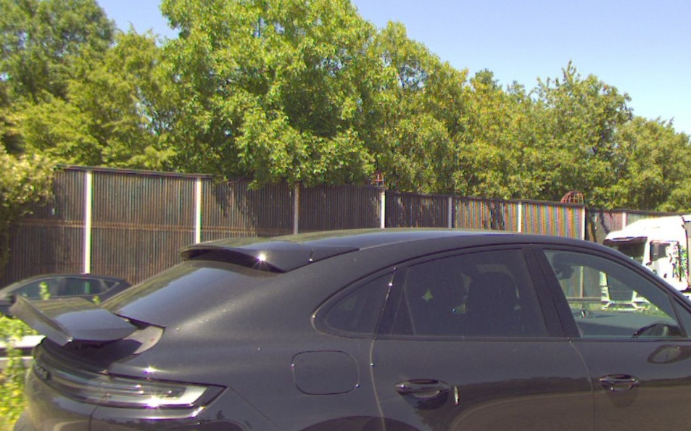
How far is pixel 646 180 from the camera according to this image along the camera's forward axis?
1815 inches

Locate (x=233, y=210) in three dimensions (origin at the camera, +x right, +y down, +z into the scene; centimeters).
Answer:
(-445, -16, 2903)

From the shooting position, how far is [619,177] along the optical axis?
42.2 metres

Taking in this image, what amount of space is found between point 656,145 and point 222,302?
47473 millimetres

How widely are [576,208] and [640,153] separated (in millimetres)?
11370

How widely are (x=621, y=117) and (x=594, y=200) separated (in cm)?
520

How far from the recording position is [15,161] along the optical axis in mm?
25777

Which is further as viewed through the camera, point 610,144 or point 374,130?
point 610,144

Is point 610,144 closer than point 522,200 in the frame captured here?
No

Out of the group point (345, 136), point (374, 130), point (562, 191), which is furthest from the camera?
point (562, 191)

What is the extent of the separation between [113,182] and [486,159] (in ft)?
58.0

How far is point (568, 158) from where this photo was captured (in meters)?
37.9

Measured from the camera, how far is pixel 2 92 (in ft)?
100

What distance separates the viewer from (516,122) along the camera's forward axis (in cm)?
3741

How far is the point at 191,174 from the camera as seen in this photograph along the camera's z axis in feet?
93.5

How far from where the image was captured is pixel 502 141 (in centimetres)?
3686

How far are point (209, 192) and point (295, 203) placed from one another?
3.53 metres

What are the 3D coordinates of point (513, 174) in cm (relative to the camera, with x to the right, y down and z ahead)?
(865, -202, 3624)

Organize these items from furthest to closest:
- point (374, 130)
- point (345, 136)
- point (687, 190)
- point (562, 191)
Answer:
point (687, 190) > point (562, 191) > point (374, 130) > point (345, 136)

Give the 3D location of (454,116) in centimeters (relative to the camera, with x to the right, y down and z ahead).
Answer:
(545, -466, 3550)

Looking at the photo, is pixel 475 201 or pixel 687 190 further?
pixel 687 190

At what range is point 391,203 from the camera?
3336cm

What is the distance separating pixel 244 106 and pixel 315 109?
297 cm
